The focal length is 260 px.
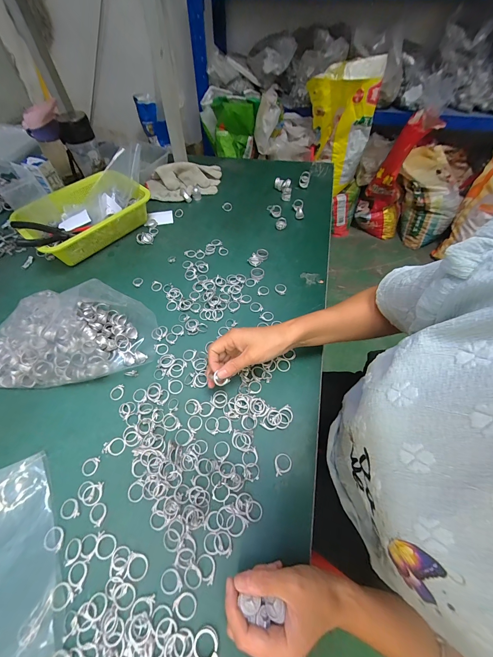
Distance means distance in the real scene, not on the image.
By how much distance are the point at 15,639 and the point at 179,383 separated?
304 mm

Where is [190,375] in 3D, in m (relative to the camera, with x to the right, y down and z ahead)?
(-0.093, 0.075, 0.423)

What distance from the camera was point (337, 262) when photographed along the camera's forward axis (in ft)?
5.013

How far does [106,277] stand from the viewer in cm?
54.0

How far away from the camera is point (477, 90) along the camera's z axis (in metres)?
1.253

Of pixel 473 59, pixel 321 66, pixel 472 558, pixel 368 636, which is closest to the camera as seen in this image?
pixel 472 558

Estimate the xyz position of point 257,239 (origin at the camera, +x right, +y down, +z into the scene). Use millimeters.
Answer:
(24, -210, 617)

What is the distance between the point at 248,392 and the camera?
16.00 inches

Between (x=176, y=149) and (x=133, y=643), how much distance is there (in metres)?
0.984

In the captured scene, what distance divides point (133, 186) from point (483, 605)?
78.2cm

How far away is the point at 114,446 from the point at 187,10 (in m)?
2.260

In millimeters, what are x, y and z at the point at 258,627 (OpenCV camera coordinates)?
(10, 262, 237)

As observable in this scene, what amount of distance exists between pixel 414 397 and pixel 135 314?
0.421 meters

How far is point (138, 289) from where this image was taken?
52.4 cm

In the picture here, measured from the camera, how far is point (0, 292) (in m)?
0.524

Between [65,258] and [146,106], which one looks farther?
[146,106]

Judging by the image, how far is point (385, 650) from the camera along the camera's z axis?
0.874 ft

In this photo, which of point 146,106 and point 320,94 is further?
point 146,106

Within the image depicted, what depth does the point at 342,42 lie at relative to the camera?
129.6cm

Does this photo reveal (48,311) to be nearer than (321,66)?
Yes

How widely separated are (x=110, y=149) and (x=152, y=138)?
1515 millimetres

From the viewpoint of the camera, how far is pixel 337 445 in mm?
458

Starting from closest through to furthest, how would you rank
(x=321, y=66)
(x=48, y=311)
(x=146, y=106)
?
(x=48, y=311)
(x=321, y=66)
(x=146, y=106)
